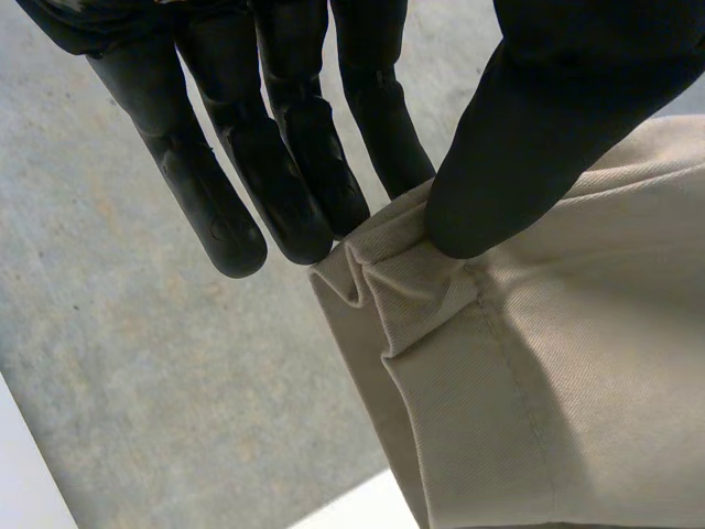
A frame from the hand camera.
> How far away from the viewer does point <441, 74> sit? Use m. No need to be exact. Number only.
0.82
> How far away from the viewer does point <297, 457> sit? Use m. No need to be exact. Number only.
0.73
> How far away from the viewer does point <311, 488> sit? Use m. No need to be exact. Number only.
0.73
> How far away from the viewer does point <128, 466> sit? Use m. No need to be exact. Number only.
0.66
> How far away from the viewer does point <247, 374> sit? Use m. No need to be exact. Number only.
0.71
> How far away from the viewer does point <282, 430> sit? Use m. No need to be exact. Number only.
0.72
